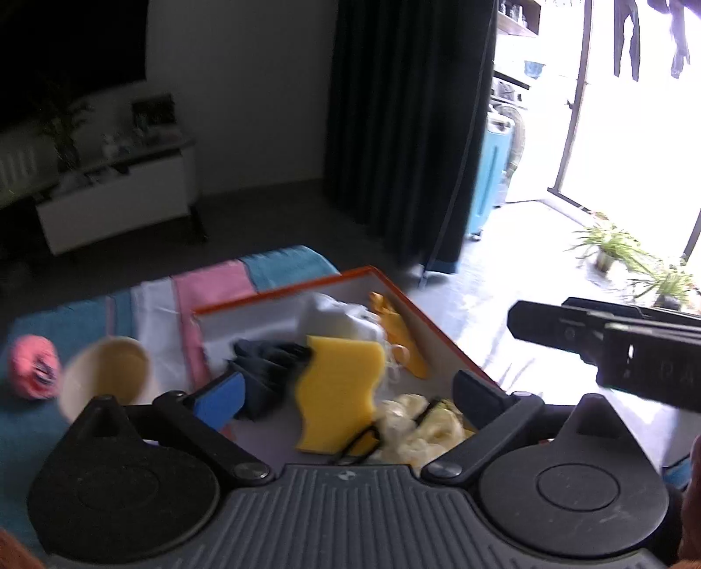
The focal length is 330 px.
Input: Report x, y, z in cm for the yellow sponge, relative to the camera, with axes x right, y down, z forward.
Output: -0.8, 7.1, 25.9
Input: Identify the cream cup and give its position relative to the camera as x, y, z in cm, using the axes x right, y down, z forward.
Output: -19.6, 6.4, 20.5
